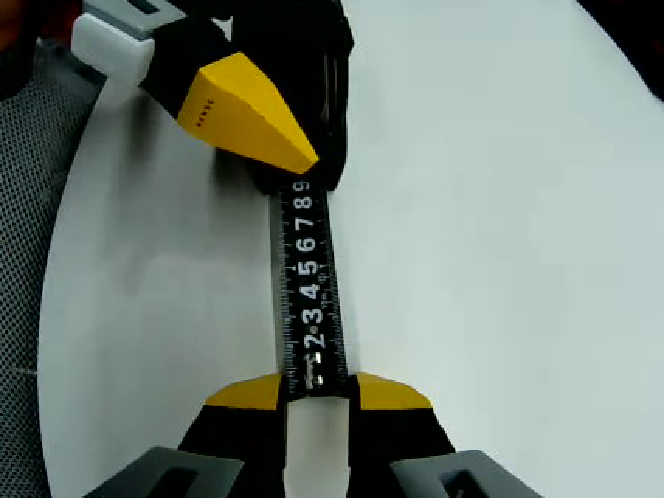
Operator: If I'm looking through this camera, how far away is the tape measure? In m, please.
Robot: 0.120 metres.
Operator: I need the width of the tape measure. In m, please.
Robot: 0.023 metres.
